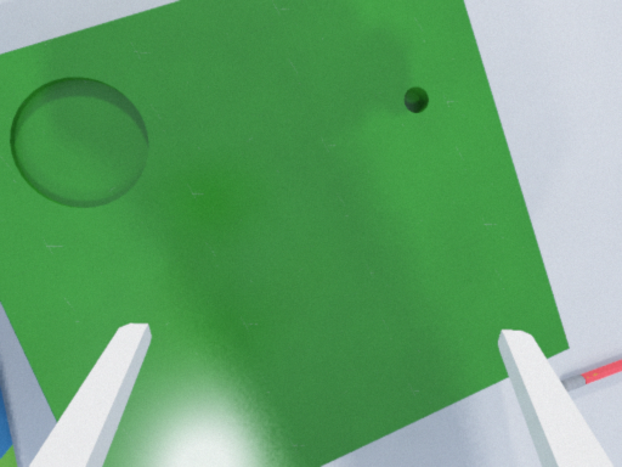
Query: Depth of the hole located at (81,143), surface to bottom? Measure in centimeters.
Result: 0.4cm
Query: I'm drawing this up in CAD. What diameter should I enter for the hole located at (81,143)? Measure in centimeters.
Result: 4.6cm
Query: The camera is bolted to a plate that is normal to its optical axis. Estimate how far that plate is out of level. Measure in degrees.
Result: 12 deg
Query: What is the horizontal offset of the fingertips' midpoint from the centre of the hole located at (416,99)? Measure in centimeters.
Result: 9.0cm
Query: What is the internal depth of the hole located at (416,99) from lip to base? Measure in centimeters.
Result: 0.8cm
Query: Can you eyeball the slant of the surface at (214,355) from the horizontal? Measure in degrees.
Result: 0 deg
